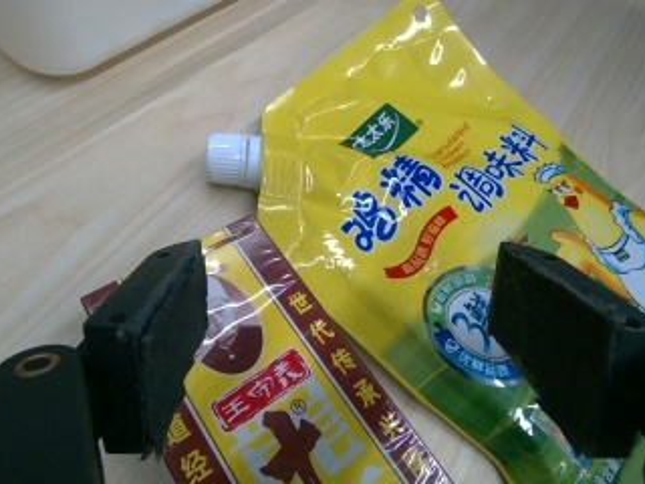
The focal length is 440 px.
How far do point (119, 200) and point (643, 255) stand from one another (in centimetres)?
20.4

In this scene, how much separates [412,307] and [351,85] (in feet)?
0.358

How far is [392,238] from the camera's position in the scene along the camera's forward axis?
164 mm

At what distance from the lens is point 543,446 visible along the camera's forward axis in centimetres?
13.2

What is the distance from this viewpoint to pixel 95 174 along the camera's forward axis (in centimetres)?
17.0

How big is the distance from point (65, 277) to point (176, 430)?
0.073m

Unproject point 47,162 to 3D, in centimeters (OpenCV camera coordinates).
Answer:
(-10.9, -3.2, 16.8)

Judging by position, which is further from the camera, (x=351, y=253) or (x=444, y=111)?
(x=444, y=111)

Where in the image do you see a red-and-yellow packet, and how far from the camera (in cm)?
(287, 394), 11.9 cm

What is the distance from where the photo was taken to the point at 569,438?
3.06 inches

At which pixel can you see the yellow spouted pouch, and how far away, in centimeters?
[448,172], 17.7 centimeters

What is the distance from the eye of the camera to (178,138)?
187mm

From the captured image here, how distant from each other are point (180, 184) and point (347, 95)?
0.084 m

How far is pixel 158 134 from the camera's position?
7.31 inches

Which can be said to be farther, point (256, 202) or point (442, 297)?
point (256, 202)

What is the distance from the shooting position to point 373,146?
18.7cm

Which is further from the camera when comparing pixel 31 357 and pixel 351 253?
pixel 351 253

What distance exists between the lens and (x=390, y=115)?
7.60 inches

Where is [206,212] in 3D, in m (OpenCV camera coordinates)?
(-0.046, -0.012, 0.171)
